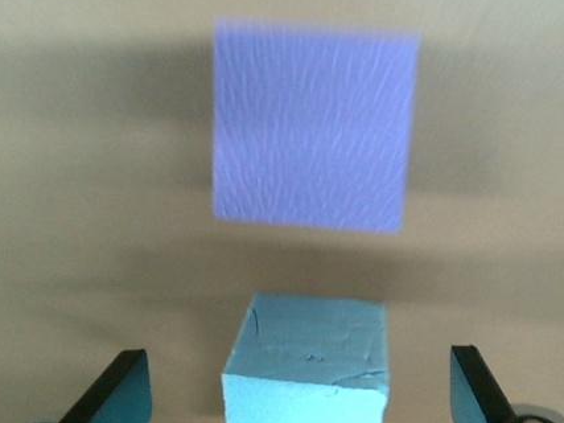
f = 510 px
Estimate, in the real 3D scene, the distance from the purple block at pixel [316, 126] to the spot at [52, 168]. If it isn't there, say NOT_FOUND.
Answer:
13.8 centimetres
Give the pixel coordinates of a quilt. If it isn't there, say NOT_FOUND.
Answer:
NOT_FOUND
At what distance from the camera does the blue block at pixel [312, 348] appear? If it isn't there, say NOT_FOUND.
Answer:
19.7 centimetres
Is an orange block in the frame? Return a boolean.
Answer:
False
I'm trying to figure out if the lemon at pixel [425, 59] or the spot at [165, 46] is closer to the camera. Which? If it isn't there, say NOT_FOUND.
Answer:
NOT_FOUND
